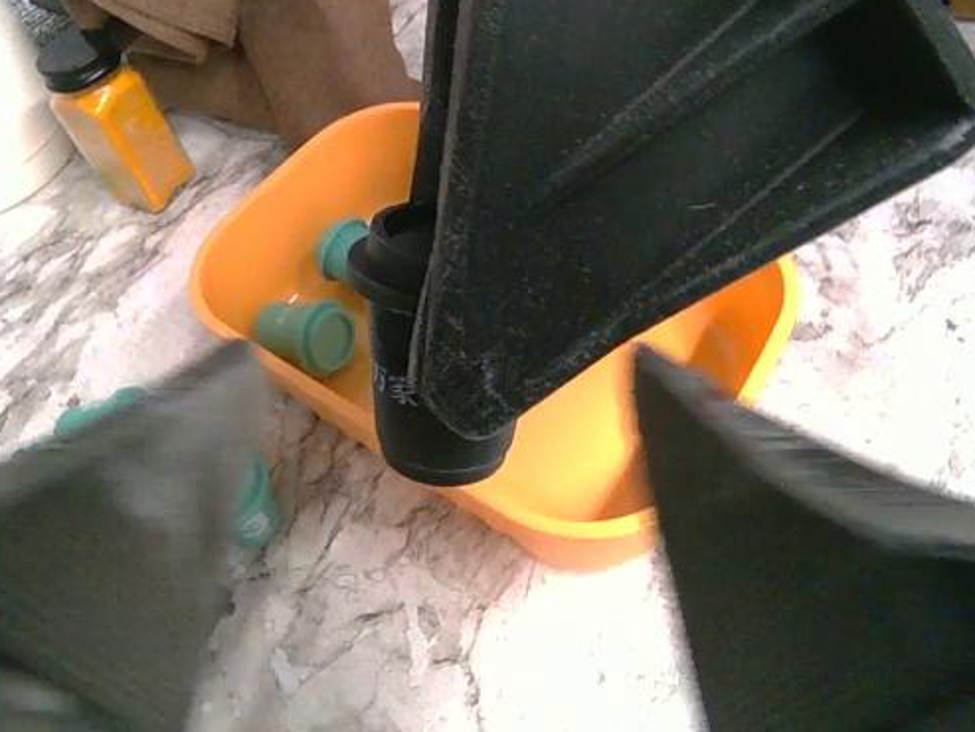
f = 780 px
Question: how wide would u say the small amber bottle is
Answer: About 2.1 inches, judging by the image.

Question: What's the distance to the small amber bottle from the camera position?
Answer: Depth: 16.8 inches.

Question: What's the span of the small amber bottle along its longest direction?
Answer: Approximately 4.3 inches.

